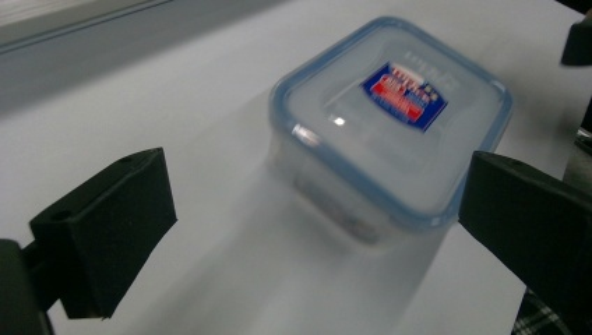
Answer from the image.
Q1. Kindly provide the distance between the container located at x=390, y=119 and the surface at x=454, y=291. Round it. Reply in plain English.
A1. distance from the container located at x=390, y=119 to the surface at x=454, y=291 is roughly 10cm

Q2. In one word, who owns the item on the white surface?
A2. Unknown

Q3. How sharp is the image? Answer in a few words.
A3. Somewhat blurry

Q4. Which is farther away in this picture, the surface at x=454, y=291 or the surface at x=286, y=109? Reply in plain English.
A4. Depth comparison of the surface at x=454, y=291 and the surface at x=286, y=109: the farther is the surface at x=454, y=291.

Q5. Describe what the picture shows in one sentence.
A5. A clear plastic food container with a blue-rimmed lid and a red and blue label sits on a white surface, with black gripper fingers at the edges of the view.

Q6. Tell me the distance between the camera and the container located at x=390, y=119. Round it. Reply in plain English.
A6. From the lens, the container located at x=390, y=119 is about 13cm away.

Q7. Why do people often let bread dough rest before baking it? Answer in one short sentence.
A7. Resting gives the yeast time to make the dough rise.

